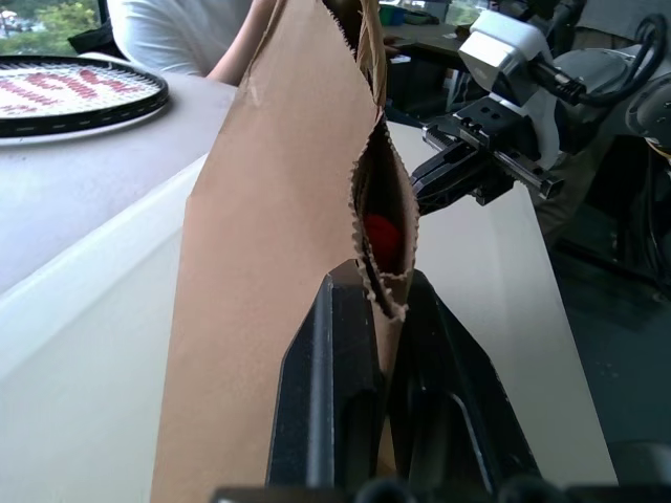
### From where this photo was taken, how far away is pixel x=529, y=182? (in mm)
220 millimetres

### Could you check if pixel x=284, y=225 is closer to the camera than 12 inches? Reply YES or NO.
YES

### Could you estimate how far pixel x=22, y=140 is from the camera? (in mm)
403 millimetres

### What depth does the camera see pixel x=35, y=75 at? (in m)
0.533 metres

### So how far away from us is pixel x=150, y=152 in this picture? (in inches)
16.3 inches

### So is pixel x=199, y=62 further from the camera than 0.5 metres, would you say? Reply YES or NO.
YES

